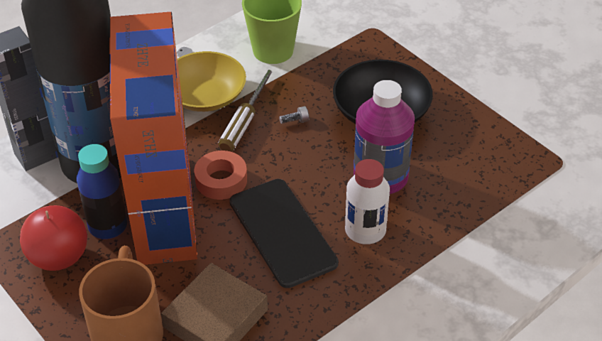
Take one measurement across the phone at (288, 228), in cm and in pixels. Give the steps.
Physical span: about 7.0 cm
Opposite edges: (257, 248), (308, 216)
Span in the image = sqrt((308 - 257)^2 + (248 - 216)^2) = 60 px
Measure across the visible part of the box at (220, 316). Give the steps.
Physical span: about 7.8 cm
Opposite edges: (187, 286), (242, 336)
Span in the image = sqrt((242 - 187)^2 + (336 - 286)^2) = 74 px
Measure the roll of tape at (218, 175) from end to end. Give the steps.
Physical span: about 6.0 cm
Opposite edges: (194, 175), (246, 175)
Span in the image = 246 - 194 = 52 px
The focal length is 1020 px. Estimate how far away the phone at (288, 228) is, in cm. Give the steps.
Distance = focal length * physical span / span in the image = 1020 * 7.0 / 60 = 119.0 cm
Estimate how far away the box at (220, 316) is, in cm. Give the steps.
Distance = focal length * physical span / span in the image = 1020 * 7.8 / 74 = 107.5 cm
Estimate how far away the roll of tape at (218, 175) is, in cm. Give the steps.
Distance = focal length * physical span / span in the image = 1020 * 6.0 / 52 = 117.7 cm
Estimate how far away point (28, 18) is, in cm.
103.1
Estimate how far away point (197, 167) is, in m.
1.18
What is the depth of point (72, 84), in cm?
107.7
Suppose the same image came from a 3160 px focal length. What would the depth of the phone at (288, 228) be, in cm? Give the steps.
Distance = focal length * physical span / span in the image = 3160 * 7.0 / 60 = 368.7 cm
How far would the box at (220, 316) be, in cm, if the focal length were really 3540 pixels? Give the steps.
Distance = focal length * physical span / span in the image = 3540 * 7.8 / 74 = 373.1 cm
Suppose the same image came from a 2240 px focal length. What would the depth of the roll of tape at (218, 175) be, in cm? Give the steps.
Distance = focal length * physical span / span in the image = 2240 * 6.0 / 52 = 258.5 cm
